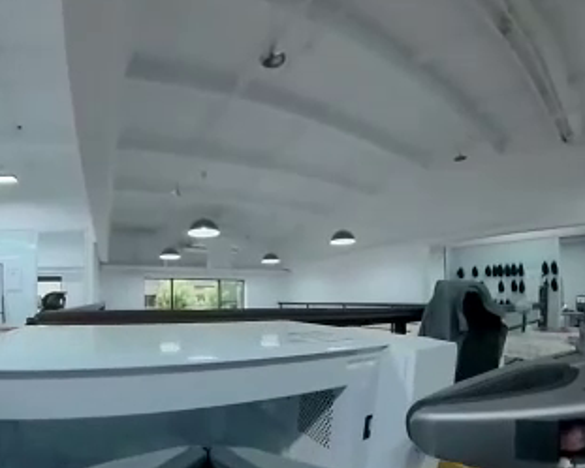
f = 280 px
> What depth does the camera see the point at (153, 96) at?
approximately 11.3 feet
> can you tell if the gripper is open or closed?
no, it's not clear from this view
> Can you tell how much farther the camera is from the point at (461, 371) than from the spot located at (170, 378)?
approximately 4.0 feet
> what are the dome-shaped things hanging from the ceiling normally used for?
they're lamps, used for lighting up the room.
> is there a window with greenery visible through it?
yes, there's a window at the back with green leaves showing outside.
